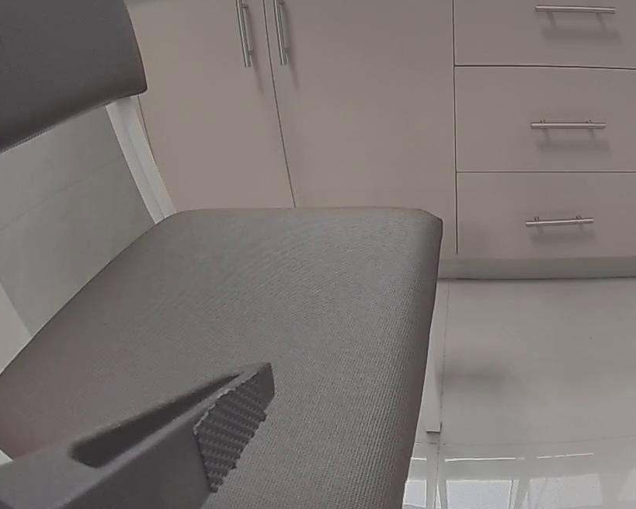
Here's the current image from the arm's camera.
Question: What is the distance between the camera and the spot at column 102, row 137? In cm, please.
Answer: 91.8cm or so.

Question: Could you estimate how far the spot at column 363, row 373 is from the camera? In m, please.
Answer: 0.275m, roughly.

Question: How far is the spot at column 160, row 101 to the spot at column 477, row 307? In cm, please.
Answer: 89.4cm or so.

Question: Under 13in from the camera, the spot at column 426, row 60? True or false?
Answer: false

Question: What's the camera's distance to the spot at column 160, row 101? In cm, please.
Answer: Approximately 92.2cm.

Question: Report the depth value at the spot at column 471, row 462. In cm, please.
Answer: About 62.1cm.

